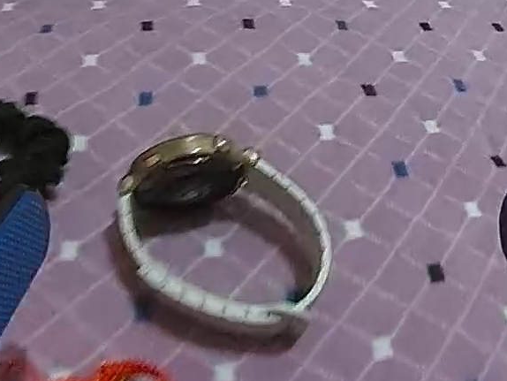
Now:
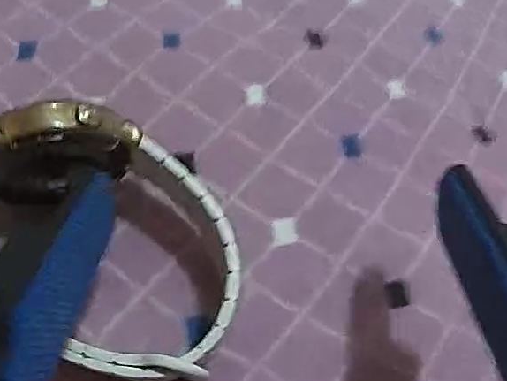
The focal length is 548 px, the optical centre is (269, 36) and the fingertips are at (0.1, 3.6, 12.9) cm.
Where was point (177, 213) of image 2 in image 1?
[275, 216]
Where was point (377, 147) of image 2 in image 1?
[419, 169]
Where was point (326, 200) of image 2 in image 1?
[382, 207]
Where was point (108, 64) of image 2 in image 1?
[213, 109]
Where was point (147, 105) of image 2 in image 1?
[247, 140]
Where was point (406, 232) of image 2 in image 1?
[442, 229]
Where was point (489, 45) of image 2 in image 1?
[504, 91]
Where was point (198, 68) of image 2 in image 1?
[282, 113]
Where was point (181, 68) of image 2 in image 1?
[270, 113]
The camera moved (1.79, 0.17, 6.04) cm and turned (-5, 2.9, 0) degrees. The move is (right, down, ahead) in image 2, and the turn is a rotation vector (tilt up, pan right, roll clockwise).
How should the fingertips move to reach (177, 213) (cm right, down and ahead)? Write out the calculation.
In image 1: (275, 216)
Lens distortion: too large to triangulate
Depth ≈ 14.7 cm
Right of the camera ≈ -2.6 cm
Down from the camera ≈ 5.0 cm
Offset = (right, down, depth) - fingertips = (-2.6, 5.0, 14.7) - (0.1, 3.6, 12.9) = (-2.7, 1.4, 1.8) cm
Between the fingers? maybe
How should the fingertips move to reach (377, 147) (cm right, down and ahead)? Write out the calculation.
In image 1: (419, 169)
Lens distortion: too large to triangulate
Depth ≈ 17.4 cm
Right of the camera = (x - centre x) * depth / focal length = (377 - 269) * 17.4 / 548 = 3.4 cm
Down from the camera = (y - centre y) * depth / focal length = (147 - 36) * 17.4 / 548 = 3.5 cm
Offset = (right, down, depth) - fingertips = (3.4, 3.5, 17.4) - (0.1, 3.6, 12.9) = (3.3, -0.1, 4.5) cm
Between the fingers? no
